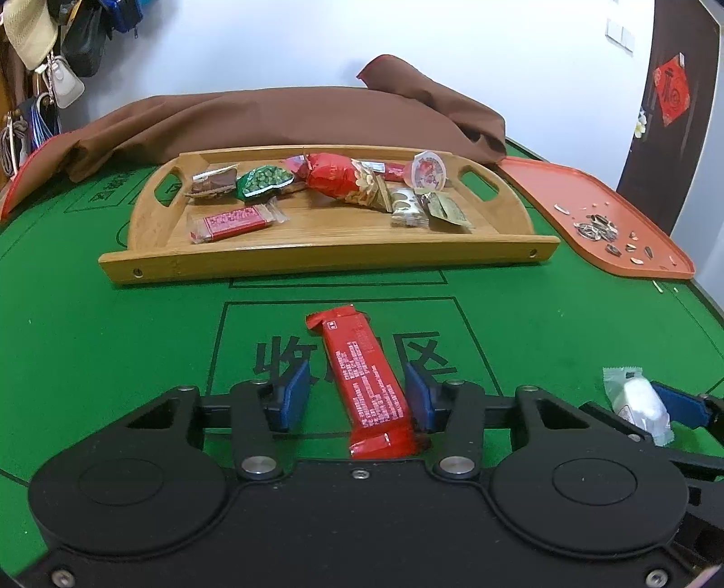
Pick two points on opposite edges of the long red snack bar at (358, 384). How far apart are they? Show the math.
True size ≈ 2.5 cm
Opposite edges: (340, 391), (393, 373)
Apparent size = sqrt((393 - 340)^2 + (391 - 373)^2) = 56 px
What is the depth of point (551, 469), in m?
0.052
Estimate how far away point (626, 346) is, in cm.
20.5
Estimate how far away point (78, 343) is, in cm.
16.2
